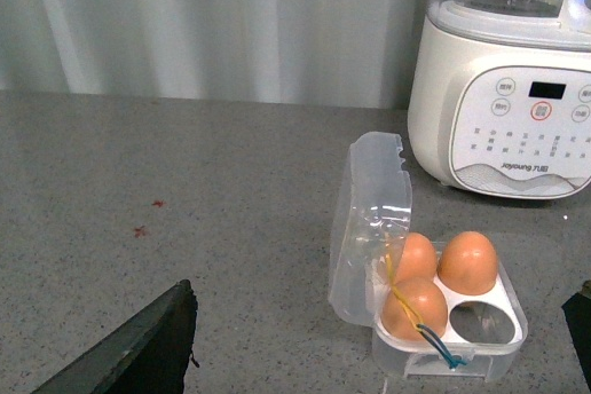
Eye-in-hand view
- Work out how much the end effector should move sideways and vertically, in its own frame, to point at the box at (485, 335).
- Right 8.3 cm and down 14.9 cm
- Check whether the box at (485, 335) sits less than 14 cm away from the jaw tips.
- No
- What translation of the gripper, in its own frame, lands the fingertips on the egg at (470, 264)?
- Right 7.9 cm, down 12.1 cm and forward 16.8 cm
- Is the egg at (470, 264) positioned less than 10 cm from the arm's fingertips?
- No
